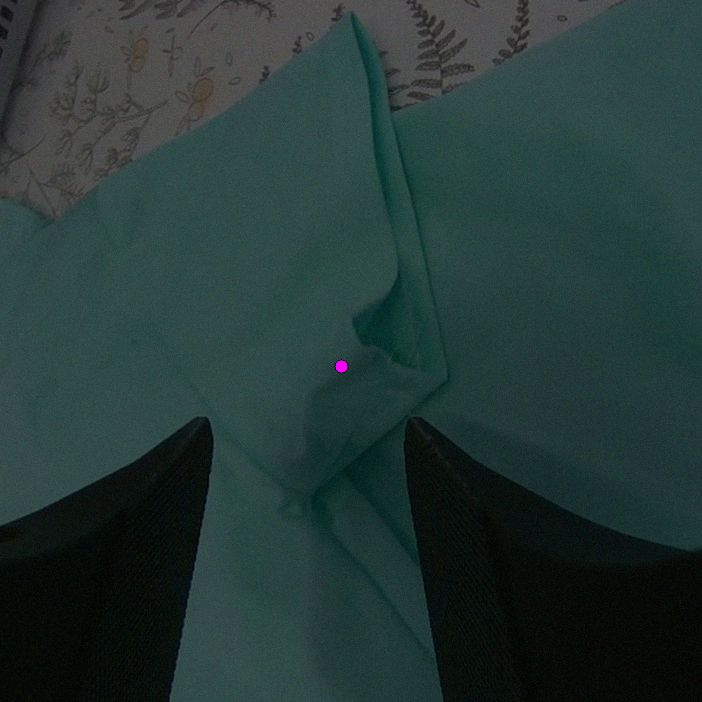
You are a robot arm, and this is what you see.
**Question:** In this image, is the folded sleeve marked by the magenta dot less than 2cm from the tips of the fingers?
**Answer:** no

